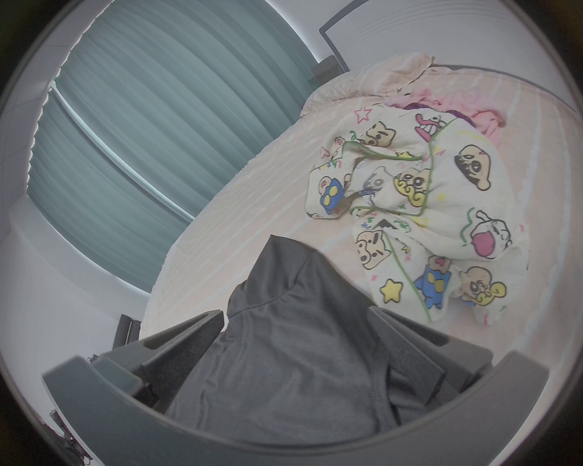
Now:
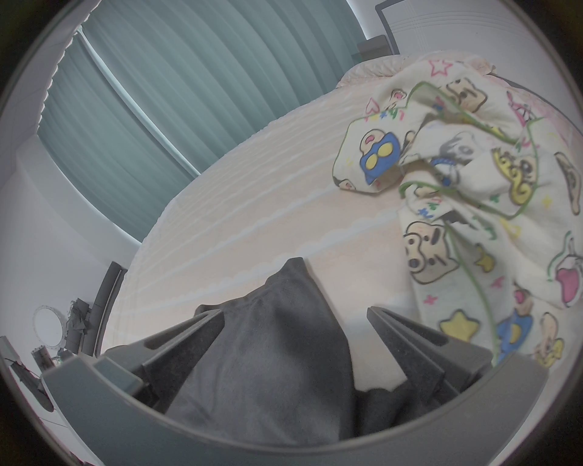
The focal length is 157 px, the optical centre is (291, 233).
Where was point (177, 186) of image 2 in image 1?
[174, 233]
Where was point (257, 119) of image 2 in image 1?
[237, 158]
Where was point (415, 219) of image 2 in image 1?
[362, 230]
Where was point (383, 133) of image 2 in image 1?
[330, 179]
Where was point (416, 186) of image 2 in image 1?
[357, 209]
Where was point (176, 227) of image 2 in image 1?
[187, 271]
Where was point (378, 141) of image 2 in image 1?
[328, 185]
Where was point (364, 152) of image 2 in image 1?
[322, 193]
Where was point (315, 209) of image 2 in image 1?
[299, 237]
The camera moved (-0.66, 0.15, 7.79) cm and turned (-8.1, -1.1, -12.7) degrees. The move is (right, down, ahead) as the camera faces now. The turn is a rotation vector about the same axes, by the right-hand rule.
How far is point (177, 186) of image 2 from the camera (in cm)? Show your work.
Same point in image 1: (174, 233)
Lens distortion: too large to triangulate
Depth by eye ≈ 131.2 cm
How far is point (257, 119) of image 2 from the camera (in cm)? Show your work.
Same point in image 1: (237, 158)
Lens distortion: too large to triangulate
Depth by eye ≈ 104.8 cm
